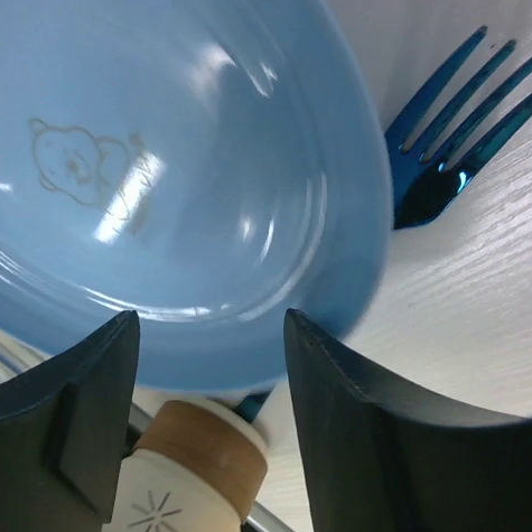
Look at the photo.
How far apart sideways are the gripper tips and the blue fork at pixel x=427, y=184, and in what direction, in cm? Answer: 5.6 to the right
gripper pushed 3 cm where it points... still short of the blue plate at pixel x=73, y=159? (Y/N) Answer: Y
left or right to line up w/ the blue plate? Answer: left
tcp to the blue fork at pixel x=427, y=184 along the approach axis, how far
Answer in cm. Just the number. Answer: 0.7
